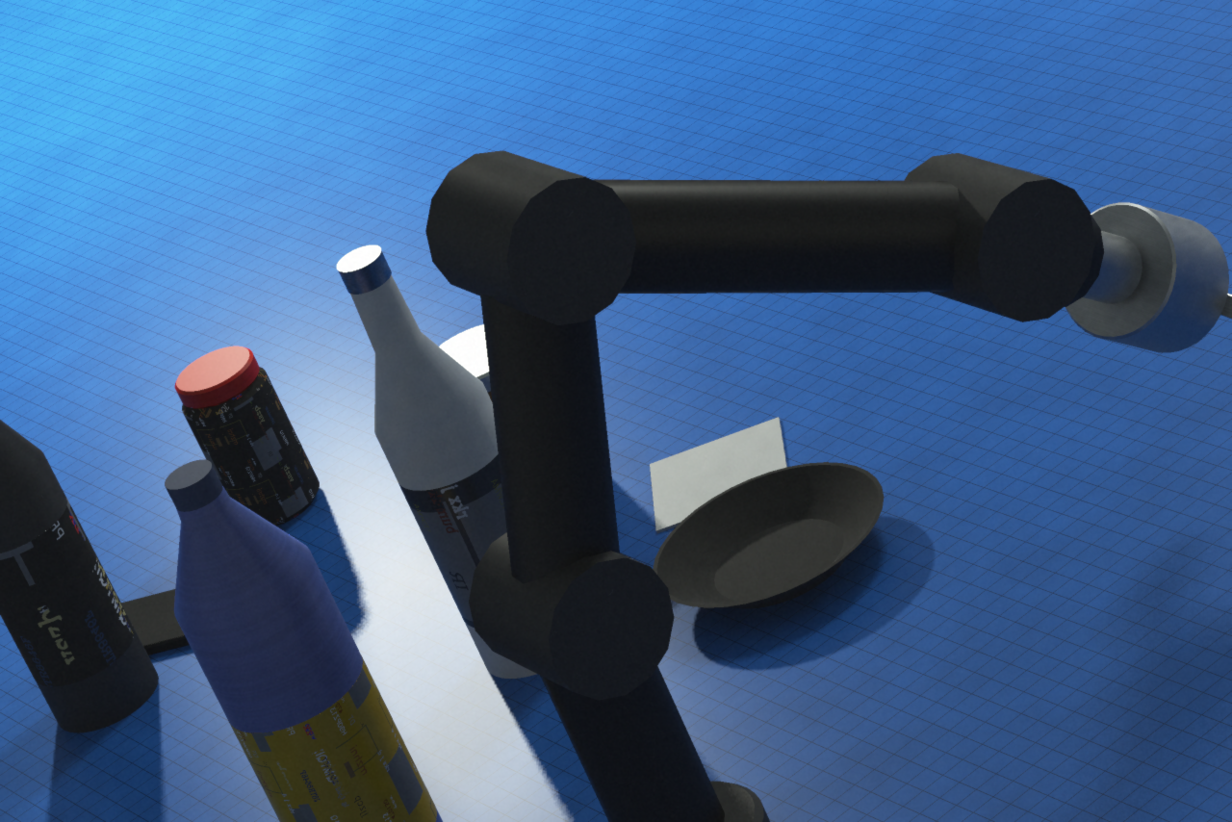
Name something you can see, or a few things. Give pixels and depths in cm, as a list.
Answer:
- jar [246, 434]: 320.0 cm
- plate [770, 536]: 294.8 cm

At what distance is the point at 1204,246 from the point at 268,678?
23.96 inches

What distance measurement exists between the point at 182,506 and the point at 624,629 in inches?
11.08

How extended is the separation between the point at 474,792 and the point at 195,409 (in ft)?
1.620

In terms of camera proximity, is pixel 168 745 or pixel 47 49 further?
pixel 47 49

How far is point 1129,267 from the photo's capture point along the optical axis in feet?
8.683

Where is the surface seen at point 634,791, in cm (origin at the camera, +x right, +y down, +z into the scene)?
(1.1, 21.7, 257.7)

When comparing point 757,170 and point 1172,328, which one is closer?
point 1172,328

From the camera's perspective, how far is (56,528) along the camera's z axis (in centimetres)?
302.4

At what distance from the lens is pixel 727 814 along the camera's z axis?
2625mm

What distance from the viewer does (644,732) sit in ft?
8.408

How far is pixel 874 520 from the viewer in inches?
113.07

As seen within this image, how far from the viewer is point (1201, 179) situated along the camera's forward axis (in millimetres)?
3154

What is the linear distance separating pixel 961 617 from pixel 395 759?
0.363 m

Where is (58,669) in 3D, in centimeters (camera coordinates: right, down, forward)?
(-37.7, 17.5, 305.9)

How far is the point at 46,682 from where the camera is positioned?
3072 mm

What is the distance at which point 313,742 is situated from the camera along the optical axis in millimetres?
2661
